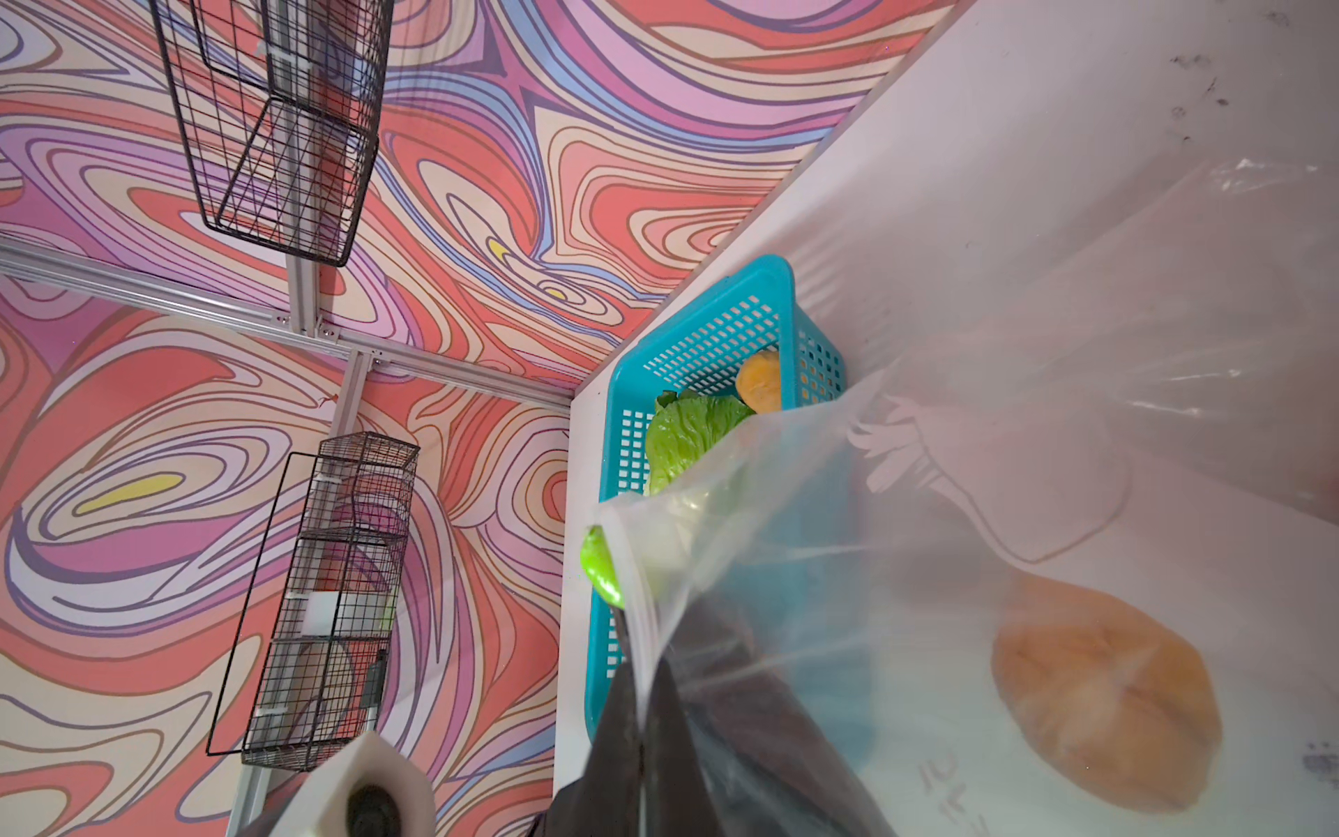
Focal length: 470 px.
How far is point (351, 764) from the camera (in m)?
0.121
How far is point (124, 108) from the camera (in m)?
0.478
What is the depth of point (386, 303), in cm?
74.6
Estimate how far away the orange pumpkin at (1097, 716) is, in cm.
18.4
